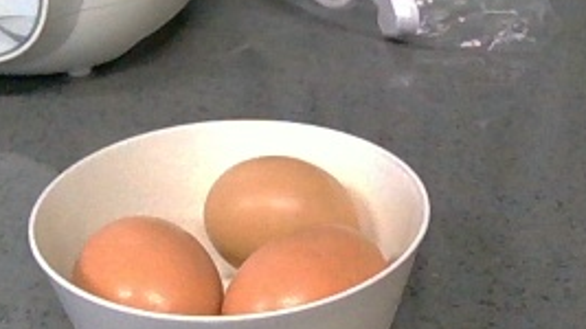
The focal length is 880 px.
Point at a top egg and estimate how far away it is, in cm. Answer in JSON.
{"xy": [273, 196], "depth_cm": 28.2}
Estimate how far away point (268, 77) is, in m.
0.487
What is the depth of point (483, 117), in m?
0.445
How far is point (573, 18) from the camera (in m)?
0.589
